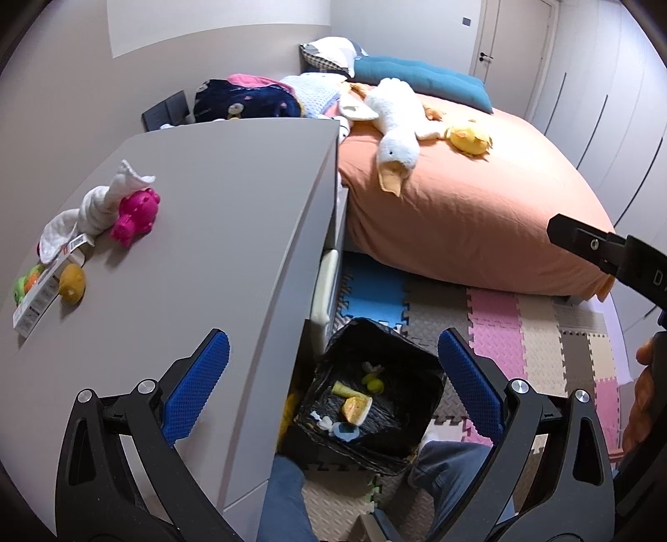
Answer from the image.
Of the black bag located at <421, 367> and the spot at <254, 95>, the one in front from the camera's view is the spot at <254, 95>.
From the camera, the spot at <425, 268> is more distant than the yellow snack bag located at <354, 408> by 0.254 meters.
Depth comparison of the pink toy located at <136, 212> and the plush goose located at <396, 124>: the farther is the plush goose.
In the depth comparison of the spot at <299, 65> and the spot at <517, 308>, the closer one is the spot at <517, 308>.
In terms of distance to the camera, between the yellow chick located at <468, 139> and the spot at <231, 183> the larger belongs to the yellow chick located at <468, 139>.
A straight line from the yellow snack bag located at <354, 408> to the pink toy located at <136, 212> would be 0.777 meters long.
